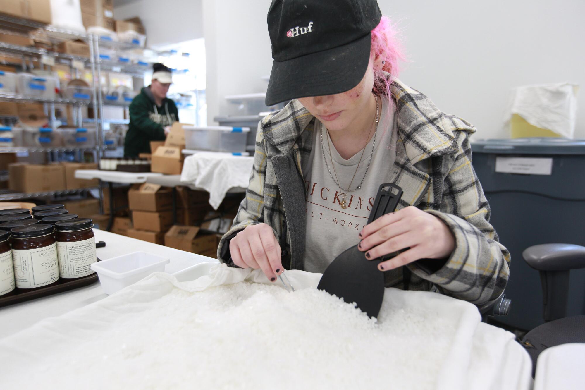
In this image, the depth of the plastic storage bin located at (127,270) is roughly 74 centimetres.
Of the black plastic scraper located at (361,269) and the white cloth located at (217,173), the more distant from the viewpoint is the white cloth.
The silver necklace located at (368,162) has a depth from the camera of 85 centimetres.
The estimated depth of the gold pendant necklace located at (361,157) from the camera is 85 centimetres.
In the comparison between the spot at (341,6) and the spot at (391,148), the closer to the camera is the spot at (341,6).
